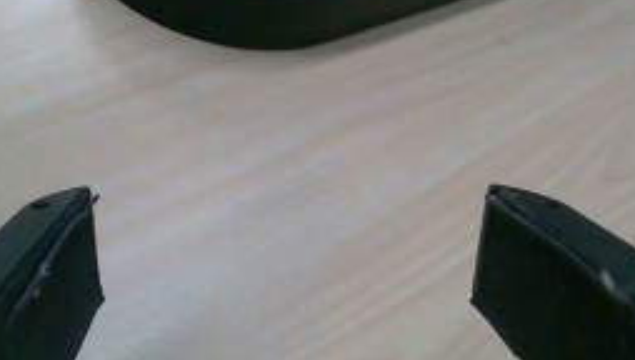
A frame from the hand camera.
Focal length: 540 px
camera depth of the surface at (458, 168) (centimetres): 22.1
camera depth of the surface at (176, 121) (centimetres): 18.5
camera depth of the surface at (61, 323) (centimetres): 7.7
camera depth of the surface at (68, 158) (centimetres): 16.2
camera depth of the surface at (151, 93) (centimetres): 18.8
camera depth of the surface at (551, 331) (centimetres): 8.5
